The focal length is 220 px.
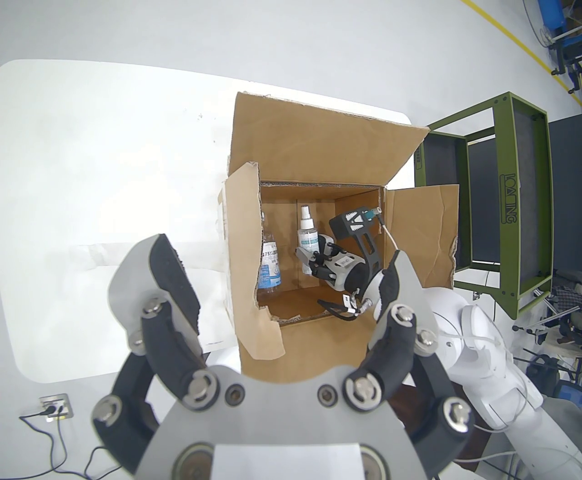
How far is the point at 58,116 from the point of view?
0.350 metres

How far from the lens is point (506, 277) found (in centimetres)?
66.9

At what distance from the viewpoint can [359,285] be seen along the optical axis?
343mm

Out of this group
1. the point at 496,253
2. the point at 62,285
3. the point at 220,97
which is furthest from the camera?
the point at 496,253

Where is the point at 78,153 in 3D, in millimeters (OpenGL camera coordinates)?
(-369, 158, -367)

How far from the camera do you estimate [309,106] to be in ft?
0.812

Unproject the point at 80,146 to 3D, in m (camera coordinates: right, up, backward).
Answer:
(-0.366, 0.172, -0.367)

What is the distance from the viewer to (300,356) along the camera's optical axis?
1.095 feet

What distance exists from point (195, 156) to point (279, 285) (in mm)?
339

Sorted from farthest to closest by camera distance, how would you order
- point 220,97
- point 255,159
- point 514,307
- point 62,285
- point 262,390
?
point 514,307, point 220,97, point 62,285, point 255,159, point 262,390

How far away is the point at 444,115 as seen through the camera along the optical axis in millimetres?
1623

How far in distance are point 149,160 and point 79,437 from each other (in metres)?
1.286

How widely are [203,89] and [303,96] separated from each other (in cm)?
23.4

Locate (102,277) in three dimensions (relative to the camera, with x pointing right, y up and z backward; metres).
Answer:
(-0.337, -0.067, -0.390)

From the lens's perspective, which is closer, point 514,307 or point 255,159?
point 255,159

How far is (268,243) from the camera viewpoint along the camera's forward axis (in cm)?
44.5

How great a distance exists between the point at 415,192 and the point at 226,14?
1298 millimetres

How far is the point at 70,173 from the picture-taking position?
0.364m

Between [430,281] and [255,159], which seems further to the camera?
[430,281]

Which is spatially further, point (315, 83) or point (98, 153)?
point (315, 83)

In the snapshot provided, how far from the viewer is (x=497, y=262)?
3.194ft

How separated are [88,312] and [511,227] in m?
1.127

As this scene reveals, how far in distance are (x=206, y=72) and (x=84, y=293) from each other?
1068 millimetres
